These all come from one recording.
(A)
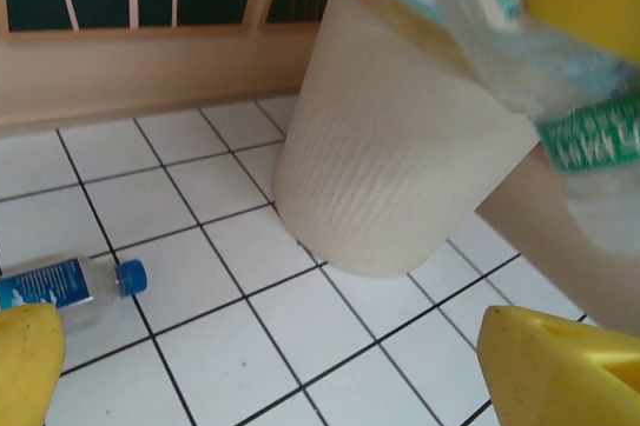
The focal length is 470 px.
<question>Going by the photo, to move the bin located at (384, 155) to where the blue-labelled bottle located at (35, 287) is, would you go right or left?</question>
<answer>Left</answer>
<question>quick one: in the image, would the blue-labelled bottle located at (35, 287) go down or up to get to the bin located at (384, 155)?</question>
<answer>Up</answer>
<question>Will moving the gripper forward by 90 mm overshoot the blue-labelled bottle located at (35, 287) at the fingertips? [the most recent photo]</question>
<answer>No</answer>
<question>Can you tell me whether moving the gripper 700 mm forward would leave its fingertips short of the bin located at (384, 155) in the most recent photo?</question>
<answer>No</answer>
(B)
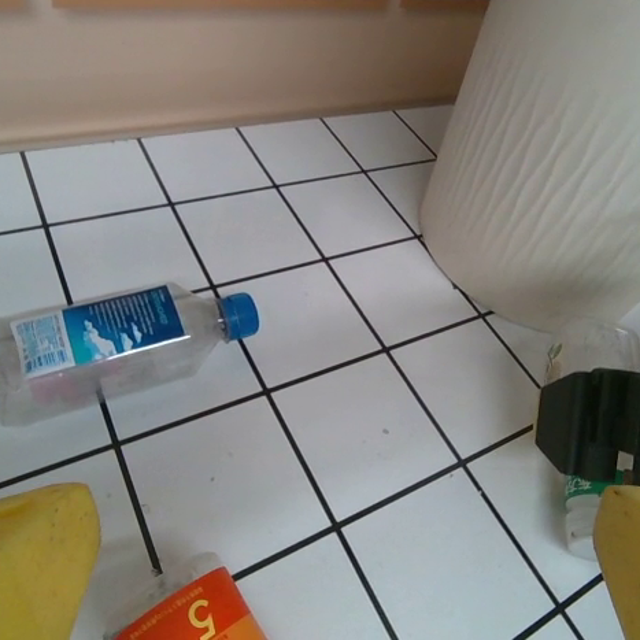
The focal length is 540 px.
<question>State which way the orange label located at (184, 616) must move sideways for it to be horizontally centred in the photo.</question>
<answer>Right</answer>
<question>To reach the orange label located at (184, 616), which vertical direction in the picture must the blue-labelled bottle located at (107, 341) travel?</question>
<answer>Down</answer>
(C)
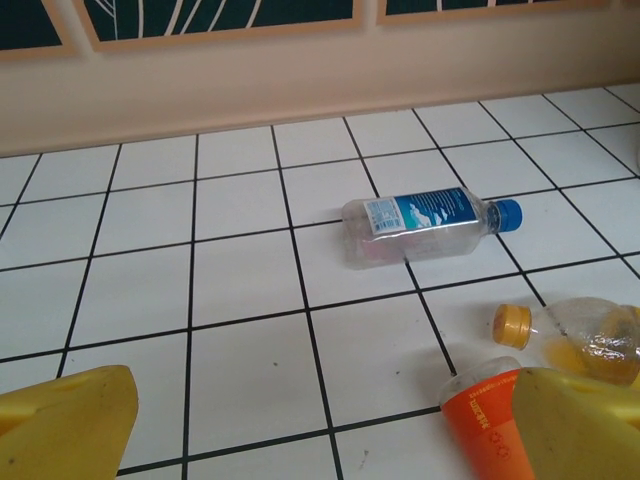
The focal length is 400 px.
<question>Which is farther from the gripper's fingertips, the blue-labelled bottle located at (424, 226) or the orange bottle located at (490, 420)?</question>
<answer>The blue-labelled bottle</answer>
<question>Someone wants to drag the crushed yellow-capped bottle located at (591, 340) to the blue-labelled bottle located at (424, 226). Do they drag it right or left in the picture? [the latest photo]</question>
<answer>Left</answer>
